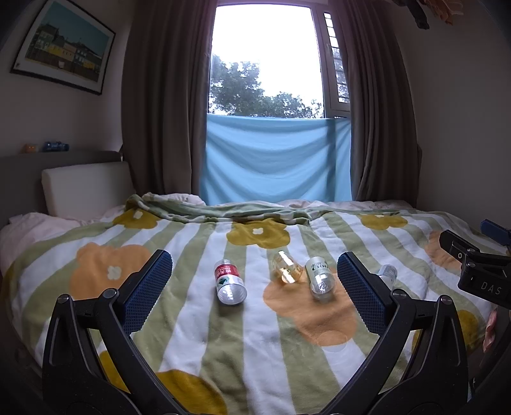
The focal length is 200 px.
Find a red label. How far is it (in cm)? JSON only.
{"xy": [226, 270], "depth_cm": 44.0}
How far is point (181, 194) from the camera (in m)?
1.00
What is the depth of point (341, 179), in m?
1.36
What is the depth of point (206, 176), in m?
1.34
